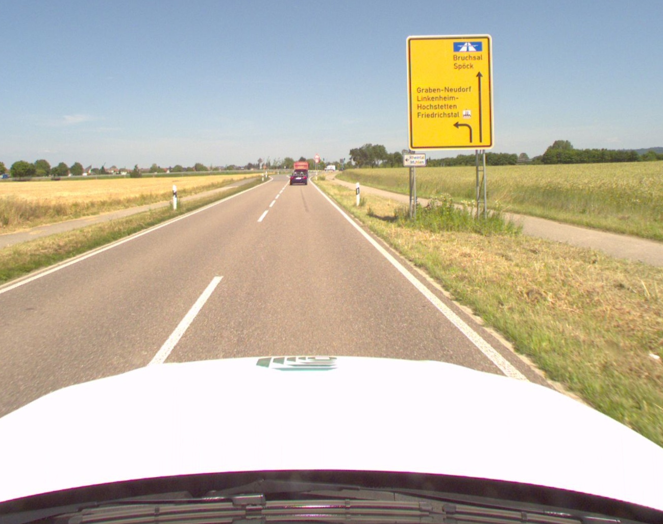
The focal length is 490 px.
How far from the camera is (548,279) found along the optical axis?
293 inches

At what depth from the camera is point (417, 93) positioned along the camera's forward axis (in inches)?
507

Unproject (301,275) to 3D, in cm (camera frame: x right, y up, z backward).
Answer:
(-46, -16, -738)

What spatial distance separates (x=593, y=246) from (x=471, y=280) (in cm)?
604

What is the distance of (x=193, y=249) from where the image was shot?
983 centimetres

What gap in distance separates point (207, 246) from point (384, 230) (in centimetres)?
420

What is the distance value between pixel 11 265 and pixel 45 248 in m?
2.42

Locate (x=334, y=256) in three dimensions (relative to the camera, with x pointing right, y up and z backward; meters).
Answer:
(0.02, 0.12, -8.90)

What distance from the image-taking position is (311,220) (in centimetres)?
1523

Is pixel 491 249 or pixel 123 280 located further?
pixel 491 249

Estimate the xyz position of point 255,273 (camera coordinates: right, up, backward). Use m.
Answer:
(-1.14, -0.15, -7.40)

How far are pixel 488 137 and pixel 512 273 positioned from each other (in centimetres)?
670

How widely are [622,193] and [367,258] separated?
530 inches

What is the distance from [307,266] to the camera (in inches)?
314

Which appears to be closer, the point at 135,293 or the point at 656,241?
the point at 135,293

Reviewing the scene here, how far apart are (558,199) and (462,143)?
29.7 feet

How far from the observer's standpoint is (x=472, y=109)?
42.7ft

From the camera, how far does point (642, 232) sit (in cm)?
1334

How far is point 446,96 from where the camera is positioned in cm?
1292

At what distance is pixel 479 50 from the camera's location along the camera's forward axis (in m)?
12.7

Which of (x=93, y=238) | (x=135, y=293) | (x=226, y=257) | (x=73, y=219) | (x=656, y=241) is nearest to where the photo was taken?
(x=135, y=293)

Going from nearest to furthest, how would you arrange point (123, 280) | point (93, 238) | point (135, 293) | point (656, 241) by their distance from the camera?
1. point (135, 293)
2. point (123, 280)
3. point (93, 238)
4. point (656, 241)
